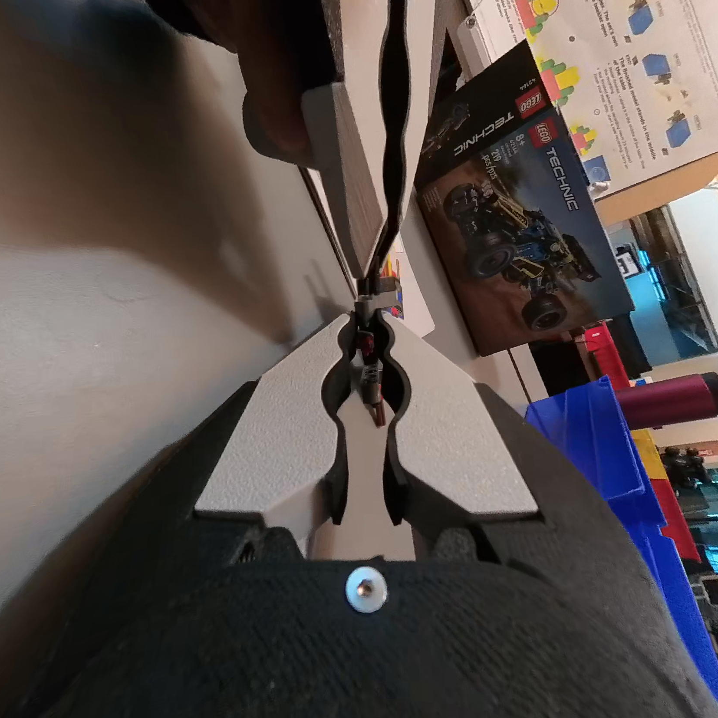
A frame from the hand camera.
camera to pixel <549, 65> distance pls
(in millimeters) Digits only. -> 386
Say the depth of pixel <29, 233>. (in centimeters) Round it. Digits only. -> 9
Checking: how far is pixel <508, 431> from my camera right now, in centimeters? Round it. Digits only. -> 8
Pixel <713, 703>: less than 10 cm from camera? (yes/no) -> yes
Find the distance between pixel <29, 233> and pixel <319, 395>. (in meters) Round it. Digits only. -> 0.09
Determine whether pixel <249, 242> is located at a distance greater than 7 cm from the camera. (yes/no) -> yes
